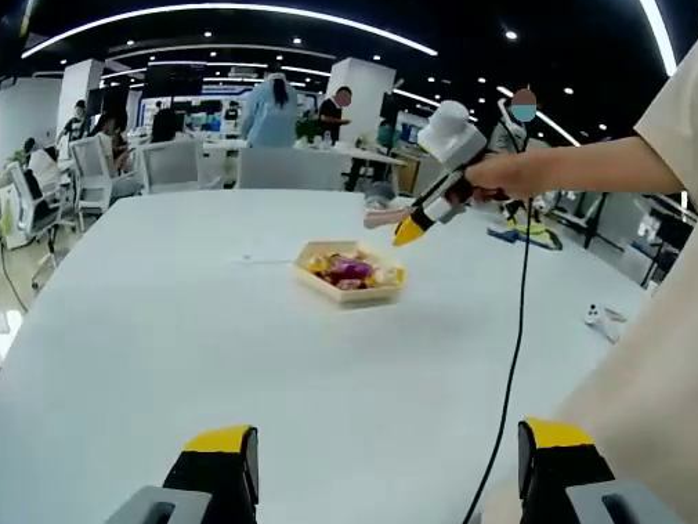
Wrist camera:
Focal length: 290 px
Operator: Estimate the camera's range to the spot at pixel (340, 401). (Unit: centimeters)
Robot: It's 30.2 centimeters away.
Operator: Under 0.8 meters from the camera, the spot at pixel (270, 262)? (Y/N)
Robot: Y
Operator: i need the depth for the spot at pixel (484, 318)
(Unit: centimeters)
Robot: I'd say 50.4 centimeters.
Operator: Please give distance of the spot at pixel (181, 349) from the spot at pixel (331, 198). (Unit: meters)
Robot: ~0.851 meters
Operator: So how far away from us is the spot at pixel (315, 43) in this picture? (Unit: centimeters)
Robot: Somewhere near 446.5 centimeters.
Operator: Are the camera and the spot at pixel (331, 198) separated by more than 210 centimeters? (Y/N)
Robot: N
